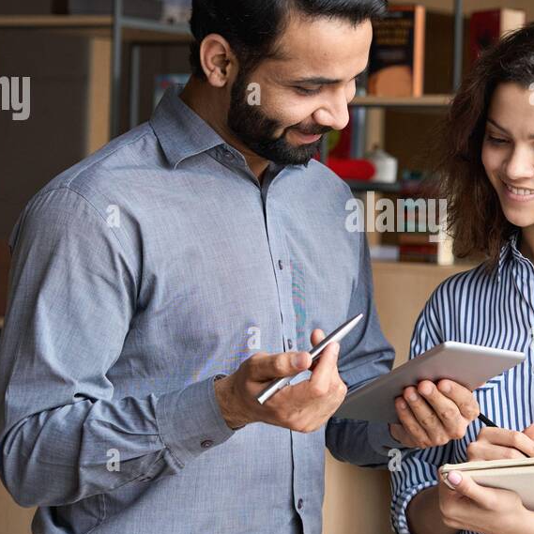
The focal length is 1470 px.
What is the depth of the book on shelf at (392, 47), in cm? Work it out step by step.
Endpoints: (397, 5), (394, 100)
Real size ≈ 27.1 cm
Size in the image = √((397 − 394)² + (100 − 5)²) = 95 px
Distance = focal length × real size / size in the image = 1470 × 27.1 / 95 = 419.3 cm
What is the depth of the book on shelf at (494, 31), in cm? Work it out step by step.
Endpoints: (469, 50), (524, 12)
Real size ≈ 18.6 cm
Size in the image = √((524 − 469)² + (50 − 12)²) = 67 px
Distance = focal length × real size / size in the image = 1470 × 18.6 / 67 = 408.1 cm
